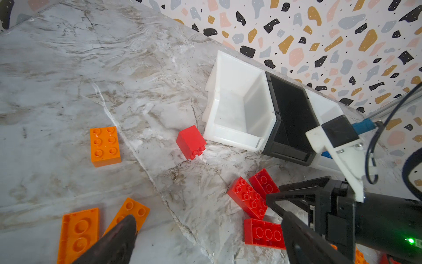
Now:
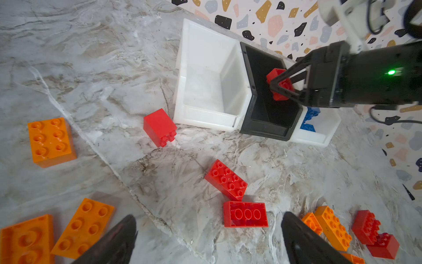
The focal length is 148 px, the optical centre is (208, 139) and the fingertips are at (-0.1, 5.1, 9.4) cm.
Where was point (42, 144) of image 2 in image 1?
[99, 147]
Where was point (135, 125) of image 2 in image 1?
[169, 137]
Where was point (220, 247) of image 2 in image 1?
[239, 263]
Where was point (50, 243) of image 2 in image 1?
[98, 233]
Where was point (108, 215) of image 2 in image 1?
[145, 215]
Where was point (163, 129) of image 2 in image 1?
[195, 144]
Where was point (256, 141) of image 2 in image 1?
[276, 163]
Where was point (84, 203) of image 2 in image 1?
[127, 202]
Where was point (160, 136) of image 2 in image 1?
[192, 150]
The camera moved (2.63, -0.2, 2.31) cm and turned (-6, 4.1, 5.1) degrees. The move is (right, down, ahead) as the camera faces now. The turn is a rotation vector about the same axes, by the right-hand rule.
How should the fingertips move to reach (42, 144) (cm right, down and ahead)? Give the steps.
In image 1: (99, 147)
Lens distortion: small
With the camera's turn undone = (99, 147) rotated by (6, -4.1, -5.1) degrees = (83, 142)
Shift in x = 83 - 42 = 41 px
Pixels from centre = 83 - 208 = -125 px
Depth = (focal length · move right - pixels from centre · move ahead) / shift = (148 · 2.63 - (-125) · 2.31) / 41 = (389.24 - (-288.75)) / 41 = 677.99 / 41 = 16.5 cm
Right of the camera = (x - centre x) · depth / focal length = (42 - 208) · 16.5 / 148 = -18.5 cm
Down from the camera = (y - centre y) · depth / focal length = (144 - 139) · 16.5 / 148 = 0.6 cm
From the fingertips = (right, down, depth) - fingertips = (-18.5, 0.6, 16.5) - (-0.1, 5.1, 9.4) = (-18.4, -4.5, 7.1) cm
Between the fingers? no
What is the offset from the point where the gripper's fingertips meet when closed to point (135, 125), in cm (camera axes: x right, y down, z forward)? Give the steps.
In image 1: (169, 137)
Lens distortion: small
With the camera's turn undone = (169, 137) rotated by (6, -4.1, -5.1) degrees = (156, 125)
Shift in x = 156 - 135 = 21 px
Pixels from centre = 156 - 208 = -52 px
Depth = (focal length · move right - pixels from centre · move ahead) / shift = (148 · 2.63 - (-52) · 2.31) / 21 = (389.24 - (-120.12)) / 21 = 509.36 / 21 = 24.3 cm
Right of the camera ≈ -11.9 cm
Down from the camera ≈ -2.1 cm
From the fingertips = (right, down, depth) - fingertips = (-11.9, -2.1, 24.3) - (-0.1, 5.1, 9.4) = (-11.8, -7.2, 14.9) cm
Between the fingers? no
